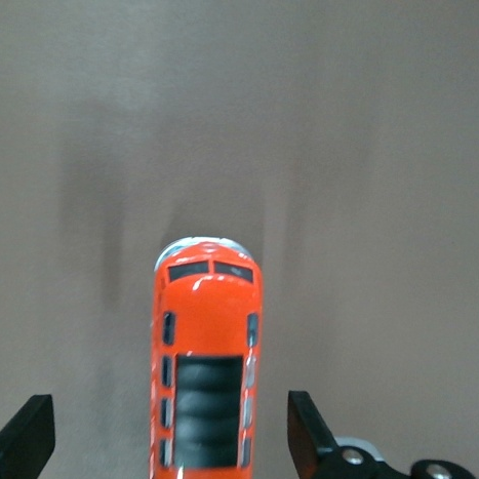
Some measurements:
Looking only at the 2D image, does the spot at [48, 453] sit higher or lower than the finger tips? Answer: lower
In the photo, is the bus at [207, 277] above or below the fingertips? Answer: above
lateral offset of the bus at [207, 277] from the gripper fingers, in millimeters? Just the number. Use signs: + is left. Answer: -14
